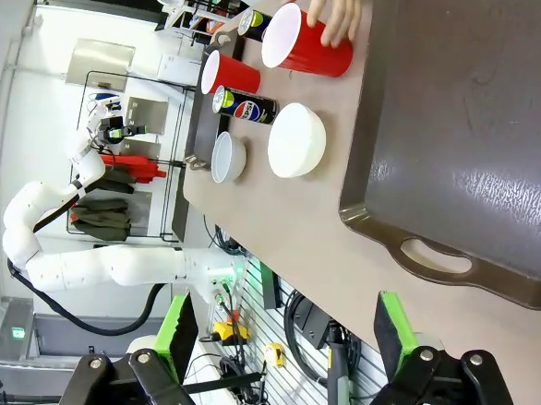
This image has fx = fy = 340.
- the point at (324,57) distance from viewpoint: 17 inches
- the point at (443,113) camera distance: 12 inches
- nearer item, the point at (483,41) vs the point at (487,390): the point at (487,390)
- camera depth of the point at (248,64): 30 inches
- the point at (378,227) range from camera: 15 inches
